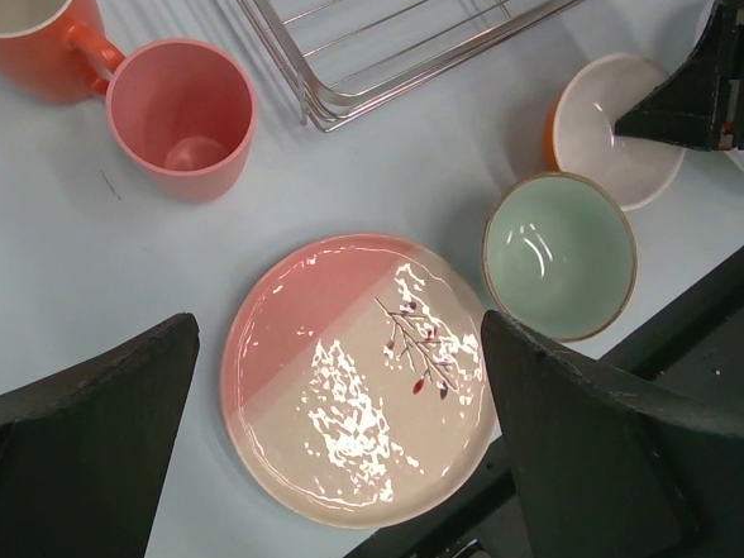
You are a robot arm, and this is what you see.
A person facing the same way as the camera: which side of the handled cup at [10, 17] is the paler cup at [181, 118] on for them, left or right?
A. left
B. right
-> B. right
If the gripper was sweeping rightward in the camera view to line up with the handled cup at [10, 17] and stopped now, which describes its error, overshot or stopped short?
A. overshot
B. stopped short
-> A. overshot
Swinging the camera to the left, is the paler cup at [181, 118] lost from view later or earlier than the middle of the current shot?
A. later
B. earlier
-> A. later
